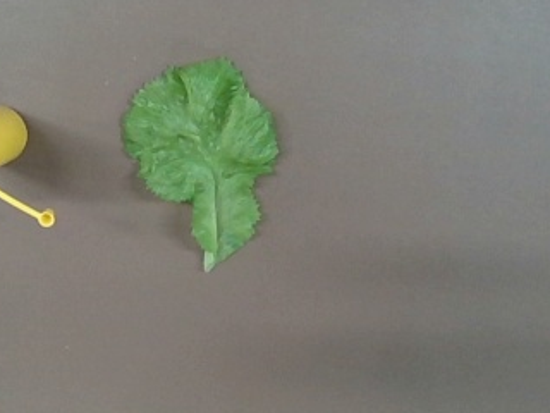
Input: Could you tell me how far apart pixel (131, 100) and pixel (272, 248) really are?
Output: It comes to 17.1 centimeters.
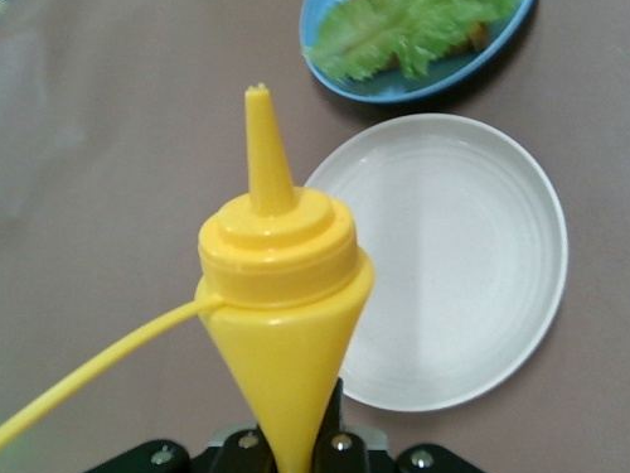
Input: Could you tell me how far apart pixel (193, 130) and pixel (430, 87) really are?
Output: It comes to 25.6 centimeters.
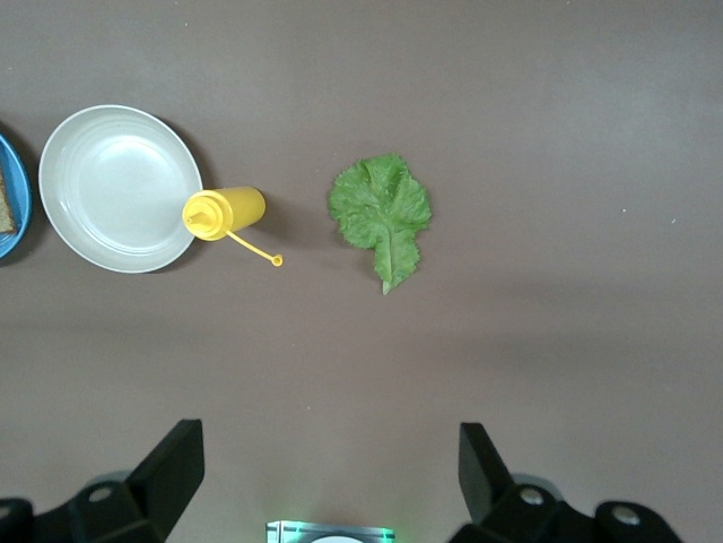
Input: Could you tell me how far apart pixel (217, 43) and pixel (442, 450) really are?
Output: It comes to 60.4 centimeters.
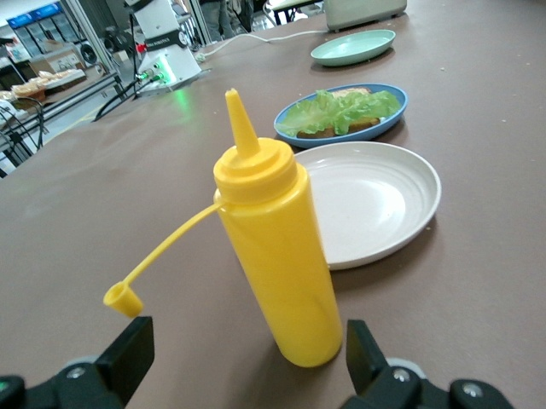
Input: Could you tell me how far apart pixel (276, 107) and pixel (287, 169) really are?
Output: It comes to 53.8 centimeters.
